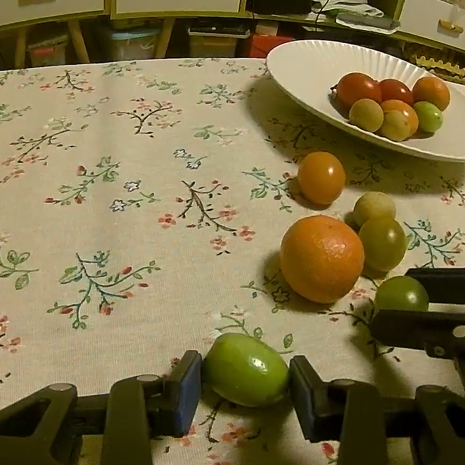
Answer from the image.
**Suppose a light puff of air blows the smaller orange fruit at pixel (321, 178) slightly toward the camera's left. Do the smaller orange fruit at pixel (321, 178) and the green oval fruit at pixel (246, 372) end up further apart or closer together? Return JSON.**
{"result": "closer together"}

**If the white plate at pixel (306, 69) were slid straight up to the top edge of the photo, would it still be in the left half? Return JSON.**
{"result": "no"}

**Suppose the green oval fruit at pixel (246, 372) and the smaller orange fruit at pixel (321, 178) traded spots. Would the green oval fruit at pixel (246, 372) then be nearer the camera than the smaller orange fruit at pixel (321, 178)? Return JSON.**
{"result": "no"}

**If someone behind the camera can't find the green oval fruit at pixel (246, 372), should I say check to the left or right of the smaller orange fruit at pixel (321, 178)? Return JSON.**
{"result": "left"}

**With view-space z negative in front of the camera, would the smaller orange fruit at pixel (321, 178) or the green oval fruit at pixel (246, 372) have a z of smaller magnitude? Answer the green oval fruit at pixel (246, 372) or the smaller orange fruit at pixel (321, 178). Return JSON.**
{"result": "the green oval fruit"}

